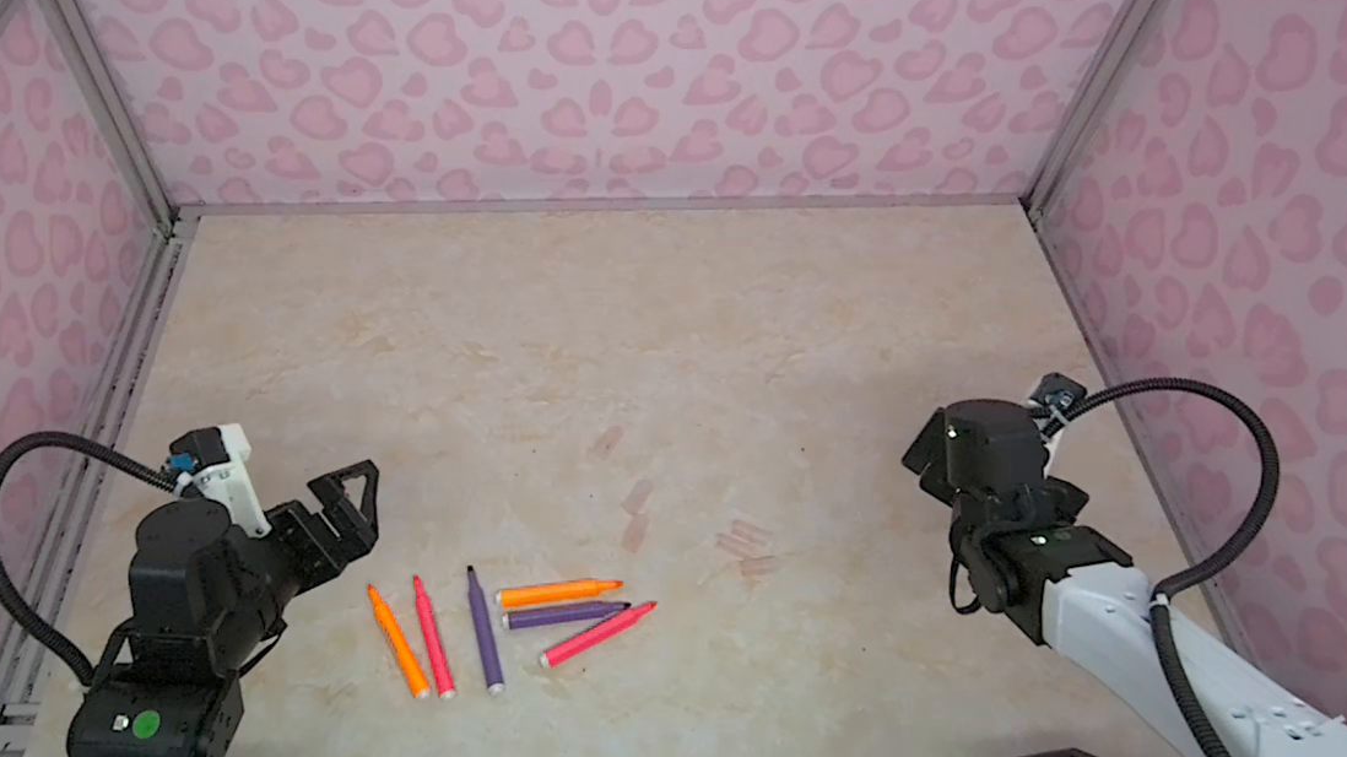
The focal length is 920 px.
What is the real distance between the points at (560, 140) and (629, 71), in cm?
13.4
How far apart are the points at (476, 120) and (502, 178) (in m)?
0.098
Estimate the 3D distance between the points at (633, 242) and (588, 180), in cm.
10.8
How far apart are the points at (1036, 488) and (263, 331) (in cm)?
83.6
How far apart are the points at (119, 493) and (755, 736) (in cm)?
68.7
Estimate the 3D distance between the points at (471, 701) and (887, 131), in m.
0.837
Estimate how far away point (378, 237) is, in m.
1.212
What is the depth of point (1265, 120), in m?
0.887
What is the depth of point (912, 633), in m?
0.877
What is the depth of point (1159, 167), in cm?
103.8
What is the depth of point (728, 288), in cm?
115.0
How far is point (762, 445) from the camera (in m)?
1.007
